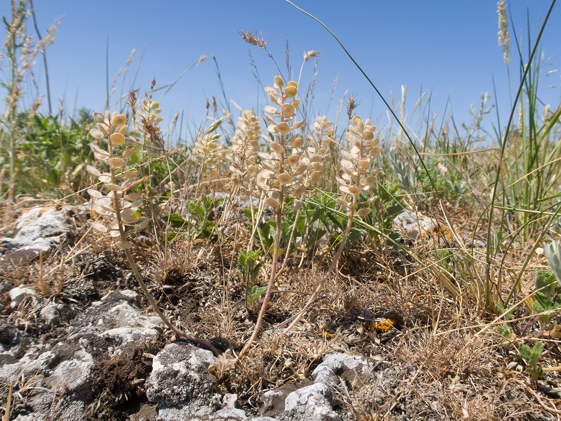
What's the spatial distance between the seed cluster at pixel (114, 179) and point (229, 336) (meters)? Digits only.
0.104
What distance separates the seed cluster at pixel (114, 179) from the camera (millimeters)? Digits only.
174
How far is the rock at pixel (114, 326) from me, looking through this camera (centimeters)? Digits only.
22.4
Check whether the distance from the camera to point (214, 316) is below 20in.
Yes
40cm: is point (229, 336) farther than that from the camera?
No
